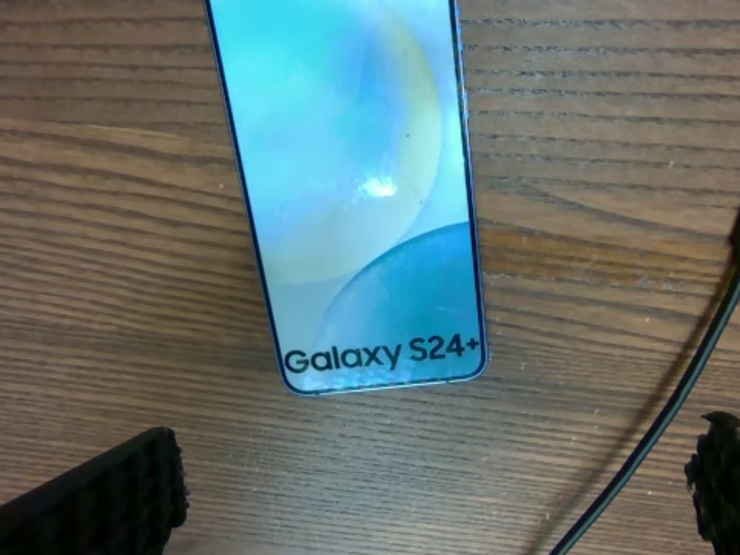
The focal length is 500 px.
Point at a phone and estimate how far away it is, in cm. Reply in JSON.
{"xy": [341, 68], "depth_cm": 15.3}
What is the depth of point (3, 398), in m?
0.192
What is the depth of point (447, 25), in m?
0.149
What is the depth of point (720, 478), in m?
0.085
